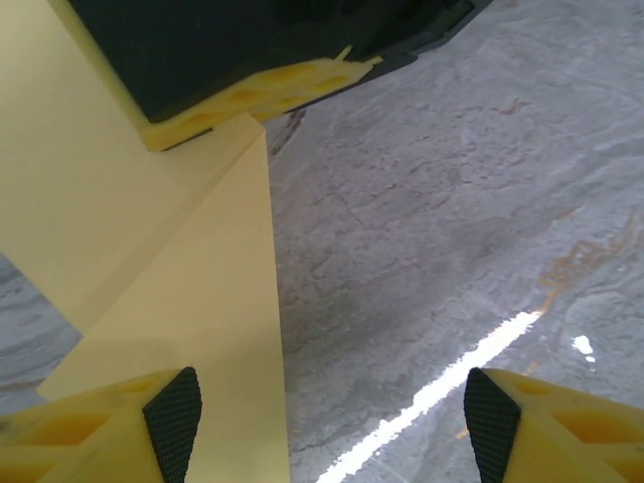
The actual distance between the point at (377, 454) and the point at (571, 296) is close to 4 in.
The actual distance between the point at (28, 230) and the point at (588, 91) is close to 9 in.
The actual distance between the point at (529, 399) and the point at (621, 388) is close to 5 in.
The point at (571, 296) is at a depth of 6 in.
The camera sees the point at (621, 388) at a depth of 6 in.
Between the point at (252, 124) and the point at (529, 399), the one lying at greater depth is the point at (252, 124).
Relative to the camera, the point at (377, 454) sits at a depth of 6 in.
